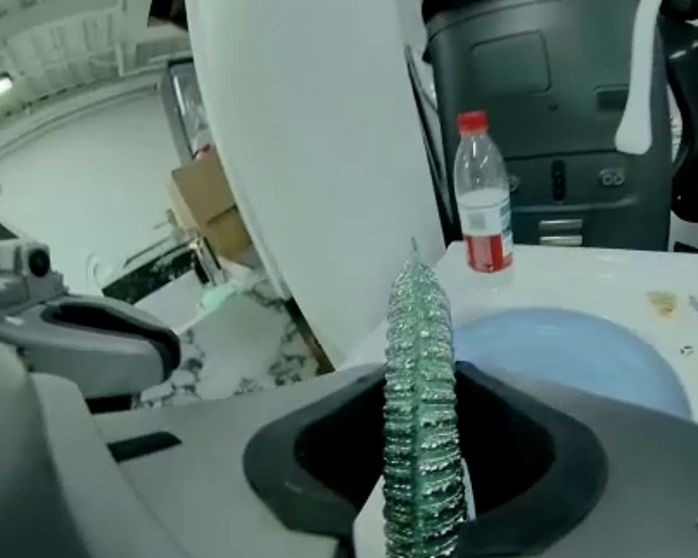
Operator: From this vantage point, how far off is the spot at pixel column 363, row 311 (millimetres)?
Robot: roughly 378 millimetres
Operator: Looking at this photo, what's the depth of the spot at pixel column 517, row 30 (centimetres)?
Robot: roughly 28.3 centimetres
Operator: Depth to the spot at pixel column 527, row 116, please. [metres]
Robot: roughly 0.367 metres
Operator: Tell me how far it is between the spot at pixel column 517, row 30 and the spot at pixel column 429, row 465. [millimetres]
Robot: roughly 629 millimetres
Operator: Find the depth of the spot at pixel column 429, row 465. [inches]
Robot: roughly 2.7 inches
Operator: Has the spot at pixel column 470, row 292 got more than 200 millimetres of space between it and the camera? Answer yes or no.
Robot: yes
